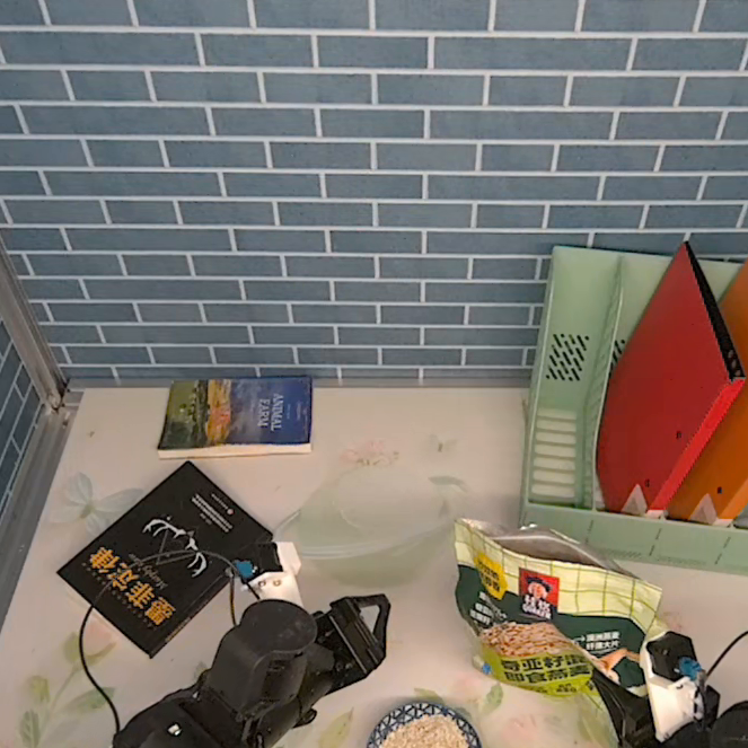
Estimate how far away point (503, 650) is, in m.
0.79
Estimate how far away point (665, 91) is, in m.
0.93
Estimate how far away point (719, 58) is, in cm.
90.3
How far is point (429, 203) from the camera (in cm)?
103.1
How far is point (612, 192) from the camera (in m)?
1.02
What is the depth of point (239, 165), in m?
1.00
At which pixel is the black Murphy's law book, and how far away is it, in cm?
(152, 570), 98.7 cm
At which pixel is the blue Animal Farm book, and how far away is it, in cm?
(202, 415), 118.6 cm
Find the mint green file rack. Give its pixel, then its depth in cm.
(591, 295), 104.1 cm
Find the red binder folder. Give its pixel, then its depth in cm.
(683, 357), 82.9 cm
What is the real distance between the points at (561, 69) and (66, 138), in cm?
57.1
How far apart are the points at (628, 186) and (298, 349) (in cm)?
51.2
